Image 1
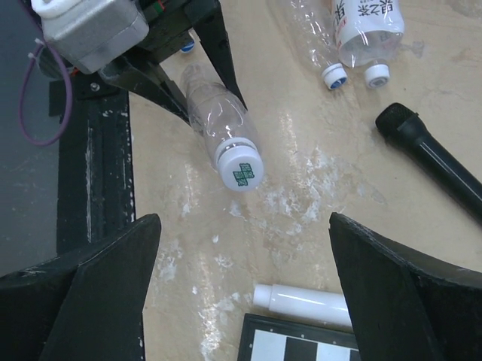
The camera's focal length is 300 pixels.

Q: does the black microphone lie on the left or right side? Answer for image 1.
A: Right
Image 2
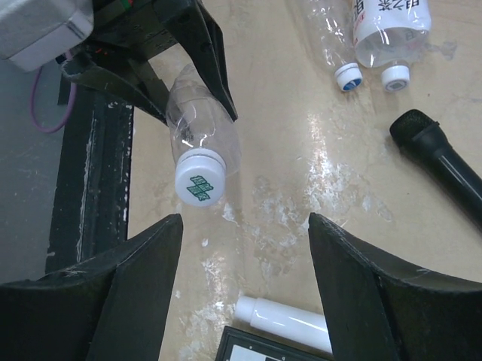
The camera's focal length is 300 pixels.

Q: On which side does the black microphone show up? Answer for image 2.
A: Right
